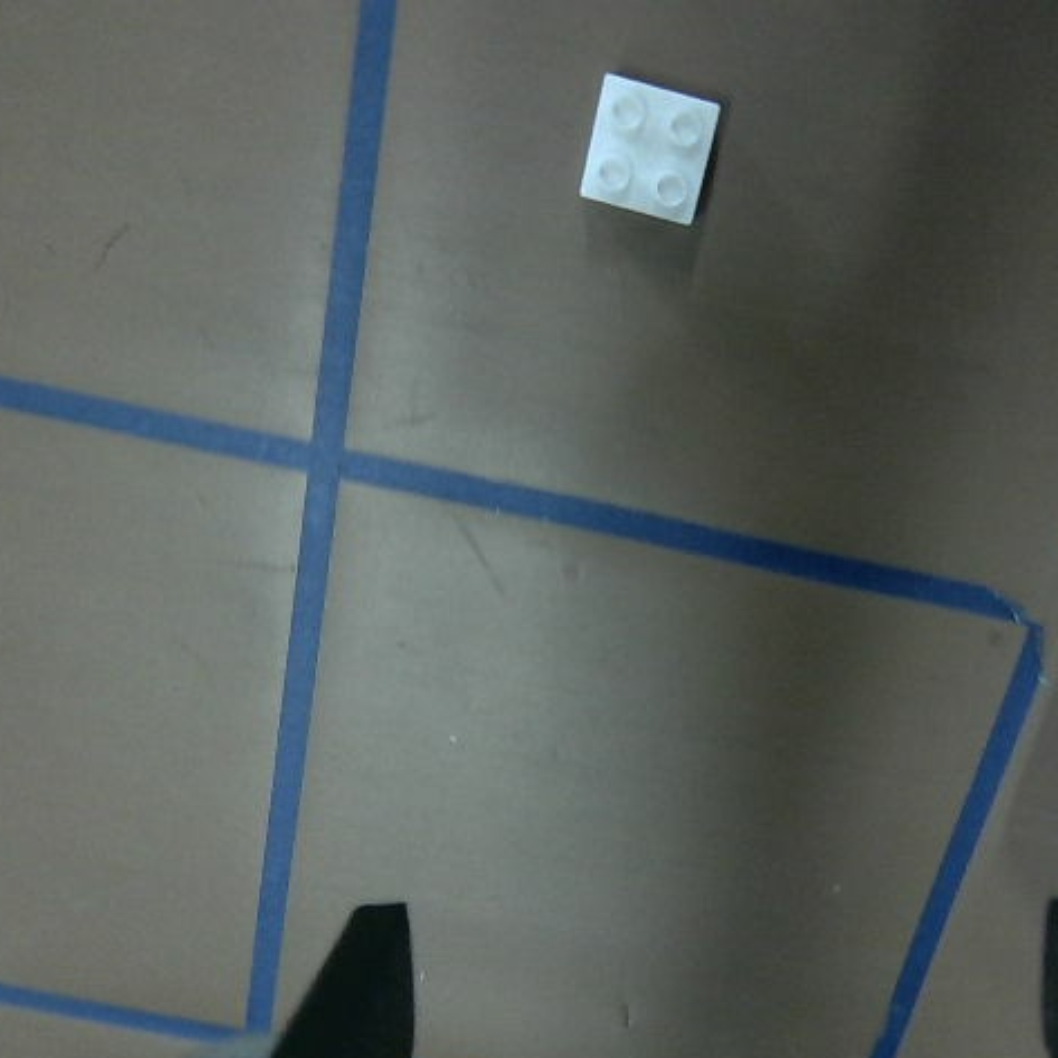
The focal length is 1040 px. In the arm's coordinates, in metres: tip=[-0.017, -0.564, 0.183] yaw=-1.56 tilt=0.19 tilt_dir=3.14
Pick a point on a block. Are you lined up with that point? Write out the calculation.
Block: pixel (654, 133)
Where the gripper would land: (693, 544)
Gap right in the picture ≈ -0.010 m
Gap up in the picture ≈ 0.124 m
Picture right, in the arm's axes = (cos(yaw), sin(yaw)) = (cos(-1.56), sin(-1.56)) = (0.011, -1.000)
Picture up, in the arm's axes = (-sin(yaw), cos(yaw)) = (1.000, 0.011)
Move = gap right × picture right + gap up × picture up = -0.010 × (0.011, -1.000) + 0.124 × (1.000, 0.011) = (0.124, 0.011) m
New position = tip + move = (-0.017, -0.564) + (0.124, 0.011) = (0.107, -0.553) m
Length of the move = √(0.124² + 0.011²) = 0.124 m
Lined up (within 0.02 m)? 0.124 ≥ 0.02, so no
